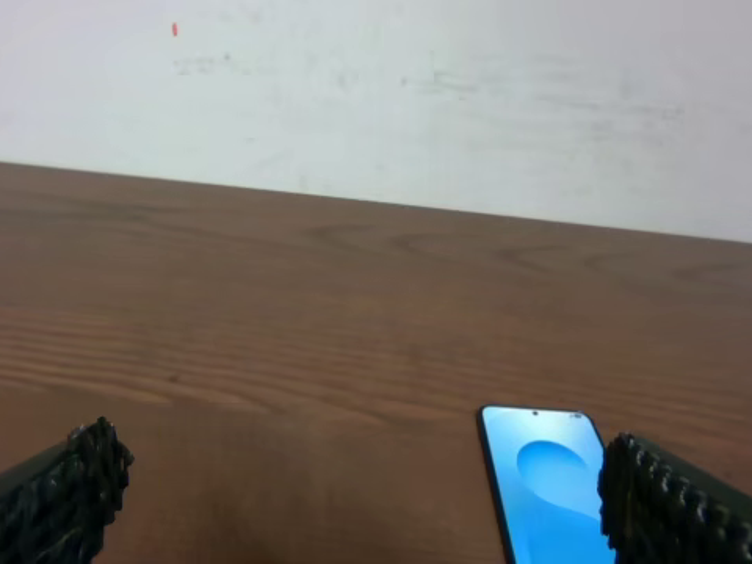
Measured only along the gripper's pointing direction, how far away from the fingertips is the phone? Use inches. 6.5 in along the approach axis.
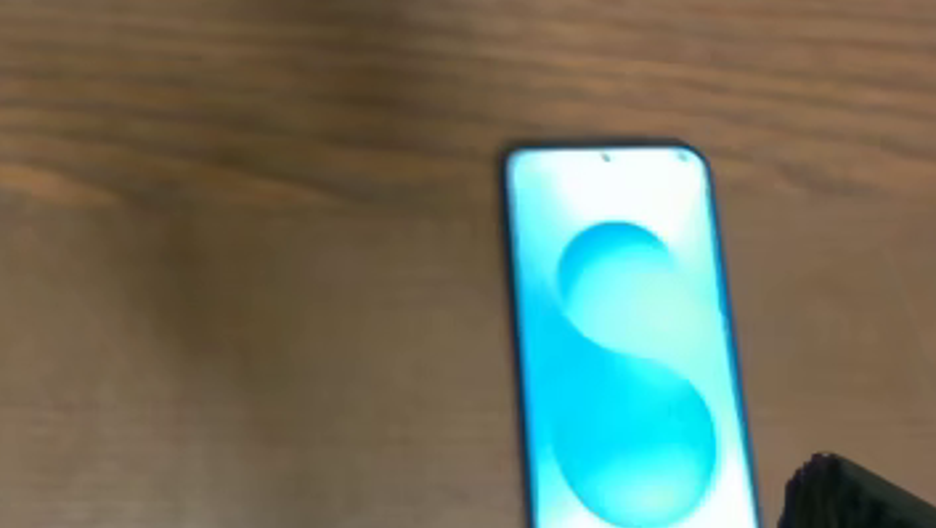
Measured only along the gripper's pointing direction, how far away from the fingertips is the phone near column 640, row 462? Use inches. 5.6 in along the approach axis.
